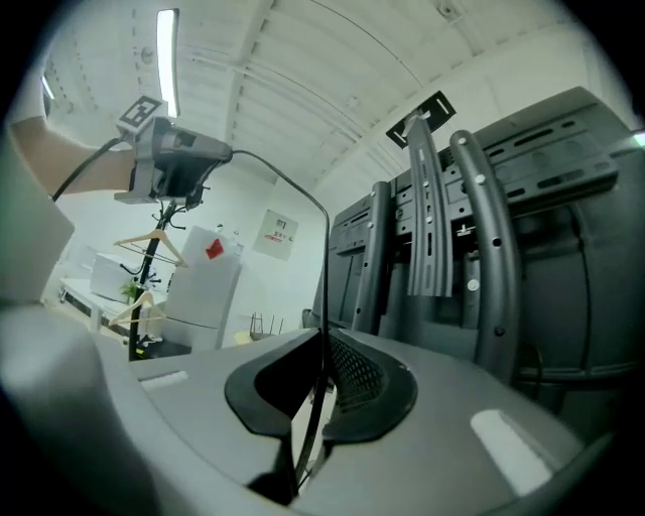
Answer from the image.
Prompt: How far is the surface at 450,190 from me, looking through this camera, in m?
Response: I'd estimate 0.21 m.

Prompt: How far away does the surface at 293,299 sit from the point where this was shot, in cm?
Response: I'd say 194 cm.

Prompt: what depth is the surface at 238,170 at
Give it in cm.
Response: Depth: 190 cm.

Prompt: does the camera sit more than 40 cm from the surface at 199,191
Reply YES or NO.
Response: NO.

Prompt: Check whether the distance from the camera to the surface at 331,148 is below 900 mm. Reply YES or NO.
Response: NO.

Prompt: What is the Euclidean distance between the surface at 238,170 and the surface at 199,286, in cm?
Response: It's about 174 cm.

